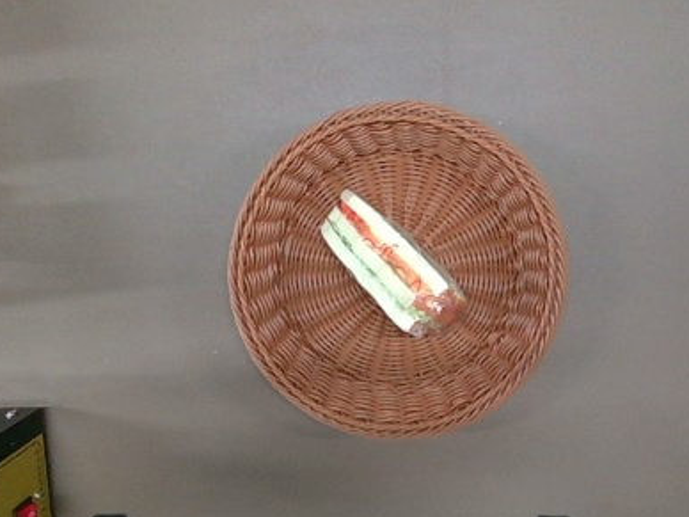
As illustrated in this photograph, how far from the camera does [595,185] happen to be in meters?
0.607

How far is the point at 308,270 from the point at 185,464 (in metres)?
0.221

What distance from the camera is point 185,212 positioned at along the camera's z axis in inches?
24.72

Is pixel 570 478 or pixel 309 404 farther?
pixel 570 478

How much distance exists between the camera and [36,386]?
0.648 metres

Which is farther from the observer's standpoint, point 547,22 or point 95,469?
point 95,469

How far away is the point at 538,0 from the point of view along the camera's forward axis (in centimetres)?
59.5

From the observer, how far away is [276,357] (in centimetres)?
58.1

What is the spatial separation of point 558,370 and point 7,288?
508 mm

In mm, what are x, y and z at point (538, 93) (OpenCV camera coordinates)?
(171, -144, 603)

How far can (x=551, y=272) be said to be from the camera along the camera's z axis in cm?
55.9

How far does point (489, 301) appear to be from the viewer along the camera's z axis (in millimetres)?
600

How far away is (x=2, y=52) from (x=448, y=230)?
41.1cm

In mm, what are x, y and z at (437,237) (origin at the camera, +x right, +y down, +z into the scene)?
(83, -18, 607)

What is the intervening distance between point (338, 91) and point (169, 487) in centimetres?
39.8

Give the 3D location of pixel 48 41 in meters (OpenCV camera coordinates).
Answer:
(-0.251, -0.183, 0.617)

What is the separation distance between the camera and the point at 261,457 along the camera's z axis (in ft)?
2.110

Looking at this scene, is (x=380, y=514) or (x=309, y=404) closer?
(x=309, y=404)

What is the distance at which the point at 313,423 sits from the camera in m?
0.637

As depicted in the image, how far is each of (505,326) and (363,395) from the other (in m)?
0.138

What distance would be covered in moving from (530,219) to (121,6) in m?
0.390
